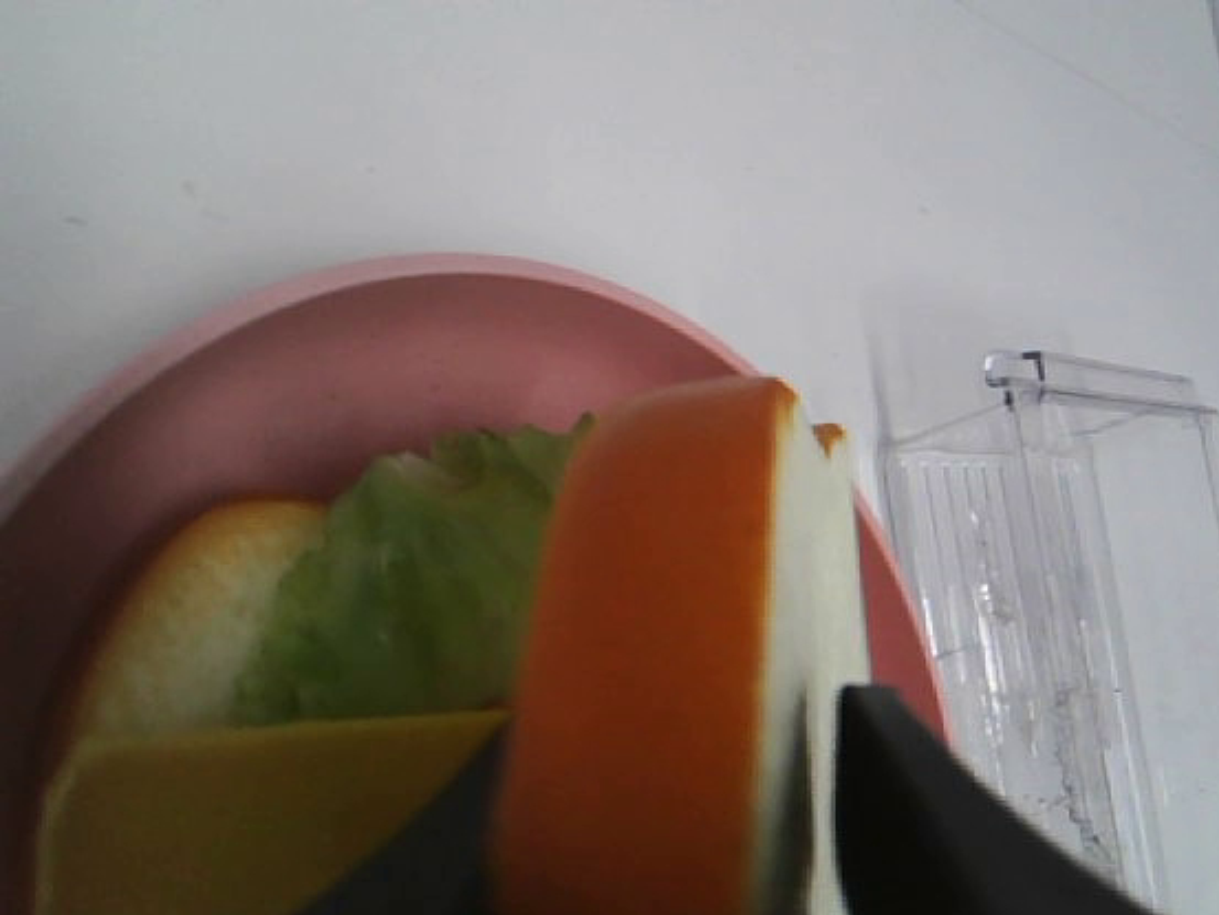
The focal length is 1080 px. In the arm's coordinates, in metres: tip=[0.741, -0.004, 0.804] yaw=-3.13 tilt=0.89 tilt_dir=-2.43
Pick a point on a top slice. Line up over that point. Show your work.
Top slice: at (642, 730)
Going straight down, the gripper lands at: (348, 727)
Gap right in the picture: about -0.032 m, ignoring height (the point only appears right of the landing spot because of the viewpoint)
Gap up in the picture: about 0.006 m
Picture right, in the arm's axes = (cos(yaw), sin(yaw)) = (cos(-3.13), sin(-3.13)) = (-1.000, -0.012)
Picture up, in the arm's axes = (-sin(yaw), cos(yaw)) = (0.012, -1.000)
Move = gap right * picture right + gap up * picture up = -0.032 * (-1.000, -0.012) + 0.006 * (0.012, -1.000) = (0.032, -0.006) m
New position = tip + move = (0.741, -0.004) + (0.032, -0.006) = (0.773, -0.010) m
Distance to move = sqrt(0.032^2 + (-0.006)^2) = 0.033 m
Lined up already (within 0.02 m)? 0.033 >= 0.02, so no
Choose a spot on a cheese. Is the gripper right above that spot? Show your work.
Cheese: at (223, 863)
Going straight down, the gripper lands at: (348, 727)
Gap right in the picture: about -0.035 m
Gap up in the picture: about -0.012 m
Picture right, in the arm's axes = (cos(yaw), sin(yaw)) = (cos(-3.13), sin(-3.13)) = (-1.000, -0.012)
Picture up, in the arm's axes = (-sin(yaw), cos(yaw)) = (0.012, -1.000)
Move = gap right * picture right + gap up * picture up = -0.035 * (-1.000, -0.012) + (-0.012) * (0.012, -1.000) = (0.035, 0.012) m
New position = tip + move = (0.741, -0.004) + (0.035, 0.012) = (0.776, 0.008) m
Distance to move = sqrt(0.035^2 + 0.012^2) = 0.037 m
Lined up (within 0.02 m)? 0.037 >= 0.02, so no
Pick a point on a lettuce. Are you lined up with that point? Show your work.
Lettuce: at (422, 574)
Going straight down, the gripper lands at: (348, 727)
Gap right in the picture: about -0.009 m, ignoring height (the point only appears right of the landing spot because of the viewpoint)
Gap up in the picture: about 0.023 m
Picture right, in the arm's axes = (cos(yaw), sin(yaw)) = (cos(-3.13), sin(-3.13)) = (-1.000, -0.012)
Picture up, in the arm's axes = (-sin(yaw), cos(yaw)) = (0.012, -1.000)
Move = gap right * picture right + gap up * picture up = -0.009 * (-1.000, -0.012) + 0.023 * (0.012, -1.000) = (0.009, -0.023) m
New position = tip + move = (0.741, -0.004) + (0.009, -0.023) = (0.750, -0.027) m
Distance to move = sqrt(0.009^2 + (-0.023)^2) = 0.025 m
Lined up (within 0.02 m)? 0.025 >= 0.02, so no
